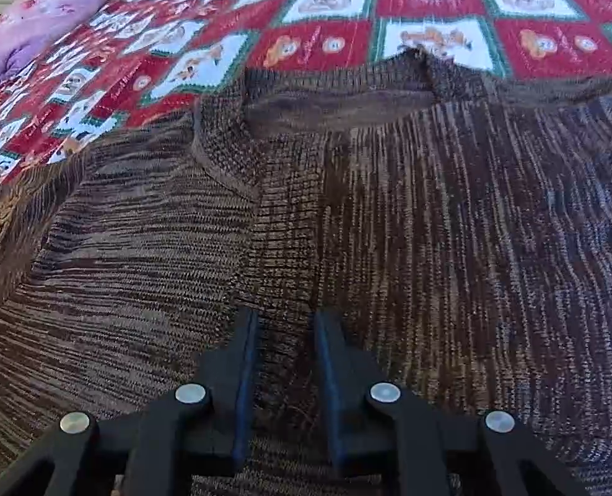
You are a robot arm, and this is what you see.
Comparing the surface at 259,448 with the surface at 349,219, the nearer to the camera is the surface at 259,448.
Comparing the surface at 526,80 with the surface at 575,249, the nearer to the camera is the surface at 575,249.
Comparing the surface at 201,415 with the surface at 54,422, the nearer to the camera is the surface at 201,415.
